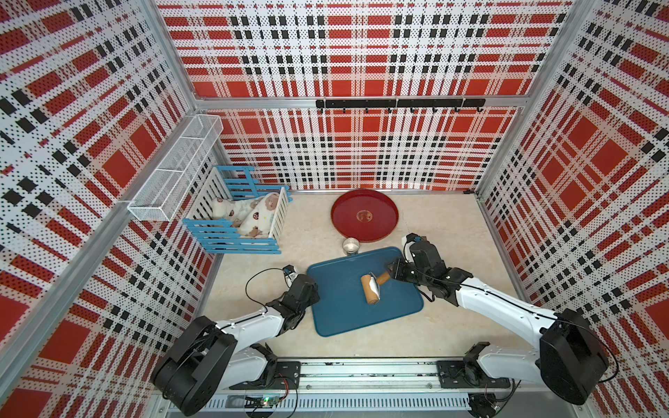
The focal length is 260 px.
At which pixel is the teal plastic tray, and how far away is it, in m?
(343, 306), 0.872 m
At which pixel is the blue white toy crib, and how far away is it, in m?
(235, 183), 1.190 m
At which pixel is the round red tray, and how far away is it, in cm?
(365, 215), 114.2 cm
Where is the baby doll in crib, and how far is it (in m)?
(252, 217), 1.055 m
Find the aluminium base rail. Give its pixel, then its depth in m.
(268, 385), 0.721 m
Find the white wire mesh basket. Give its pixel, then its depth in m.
(160, 196), 0.704 m
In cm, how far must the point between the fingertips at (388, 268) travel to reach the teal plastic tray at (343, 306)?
20.4
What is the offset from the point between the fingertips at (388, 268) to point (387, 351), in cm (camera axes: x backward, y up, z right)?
5.1, -25.1, -1.0
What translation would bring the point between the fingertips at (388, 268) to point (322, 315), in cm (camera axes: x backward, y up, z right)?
-0.4, -15.9, -22.2
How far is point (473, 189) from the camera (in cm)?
127.2
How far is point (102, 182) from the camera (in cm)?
58.5
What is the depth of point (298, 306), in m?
0.694
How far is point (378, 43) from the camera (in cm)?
78.6
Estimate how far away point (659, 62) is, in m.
0.551
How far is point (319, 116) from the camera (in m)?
0.982
